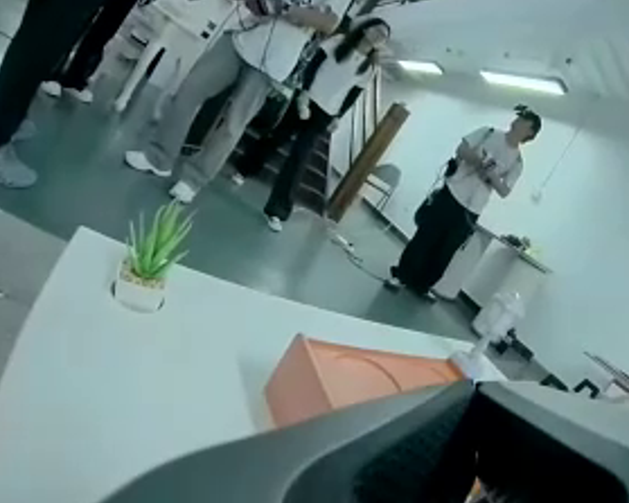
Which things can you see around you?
I can see a potted plant, a white table, an orange box-like object, several people, stairs, a chair and ceiling lights.
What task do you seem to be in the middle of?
It isn't clear, but my gripper seems to be over or near a white table with an orange container on it.
Is the box near [346, 380] less than 0.2 m away from where the picture was taken? Return JSON.
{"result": false}
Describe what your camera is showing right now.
A tilted view of a room shows a white table with a potted green plant and an orange box-like object, dark gripper parts in the foreground, and several people standing behind on a grey-green floor.
Roughly how far is the surface at [623, 341] from the surface at [199, 217] in the actual scene? Report lengths in metres. Return JSON.
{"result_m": 2.87}
Give the depth of the surface at [373, 262] relative to the camera. Report lengths in metres. Return JSON.
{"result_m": 2.81}
